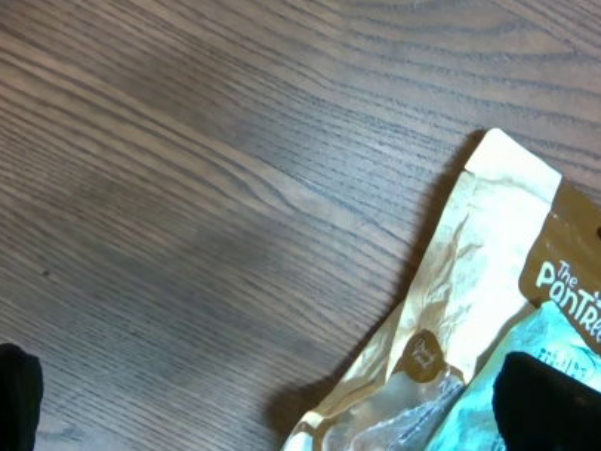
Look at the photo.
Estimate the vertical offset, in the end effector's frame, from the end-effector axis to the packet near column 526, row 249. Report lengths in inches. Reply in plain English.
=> In the gripper's own frame, the vertical correction needed to align with the packet near column 526, row 249 is 1.8 inches down.
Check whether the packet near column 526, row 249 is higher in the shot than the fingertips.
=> Yes.
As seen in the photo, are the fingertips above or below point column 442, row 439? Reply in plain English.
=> The fingertips appear above point column 442, row 439 in the photo.
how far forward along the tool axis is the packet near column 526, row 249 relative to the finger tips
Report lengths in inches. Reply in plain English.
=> The axial distance from the jaws to the packet near column 526, row 249 is 4.7 inches.
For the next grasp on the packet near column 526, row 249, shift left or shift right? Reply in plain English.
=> Relative to my fingers, the packet near column 526, row 249 is on my right.
